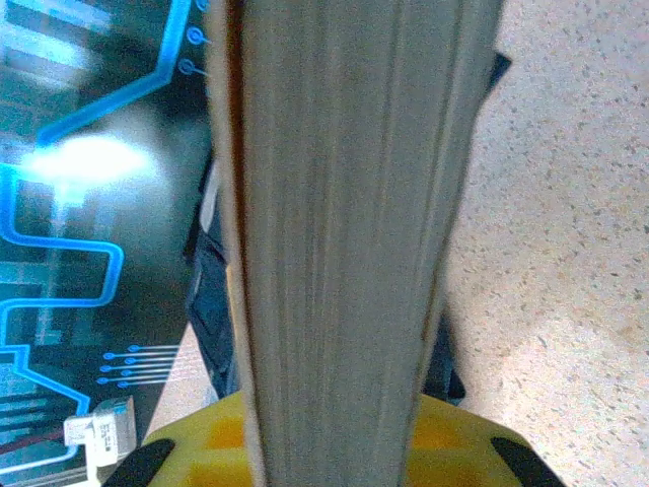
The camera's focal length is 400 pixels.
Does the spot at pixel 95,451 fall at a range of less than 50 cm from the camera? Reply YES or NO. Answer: YES.
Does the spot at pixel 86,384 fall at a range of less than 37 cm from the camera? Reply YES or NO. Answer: NO.
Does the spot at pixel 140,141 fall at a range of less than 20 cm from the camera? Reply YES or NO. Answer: NO.
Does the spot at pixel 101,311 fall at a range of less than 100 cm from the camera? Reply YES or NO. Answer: YES.
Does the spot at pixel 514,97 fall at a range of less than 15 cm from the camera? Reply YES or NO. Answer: NO.
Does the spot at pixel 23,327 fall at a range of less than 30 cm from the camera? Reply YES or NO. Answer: NO.
